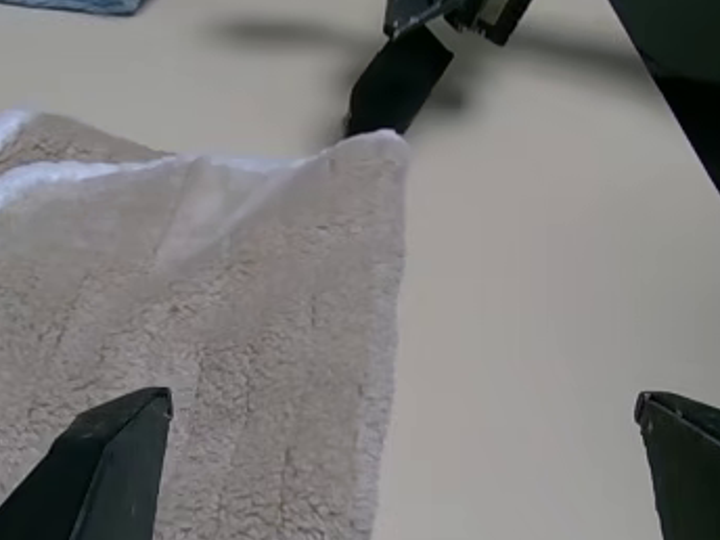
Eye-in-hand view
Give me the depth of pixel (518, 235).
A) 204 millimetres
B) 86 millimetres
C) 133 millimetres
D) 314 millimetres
D)
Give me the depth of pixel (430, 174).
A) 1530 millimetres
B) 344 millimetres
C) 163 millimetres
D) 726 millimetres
B)
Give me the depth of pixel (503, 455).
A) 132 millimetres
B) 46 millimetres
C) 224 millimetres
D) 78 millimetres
C)
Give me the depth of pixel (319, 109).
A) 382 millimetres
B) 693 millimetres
A)
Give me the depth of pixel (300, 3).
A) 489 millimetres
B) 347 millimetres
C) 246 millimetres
A)
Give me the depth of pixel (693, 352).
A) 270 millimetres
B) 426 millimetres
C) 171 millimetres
A)
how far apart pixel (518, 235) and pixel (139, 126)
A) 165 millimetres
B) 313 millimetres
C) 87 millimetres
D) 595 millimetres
A)
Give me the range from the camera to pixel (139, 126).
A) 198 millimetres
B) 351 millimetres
B)
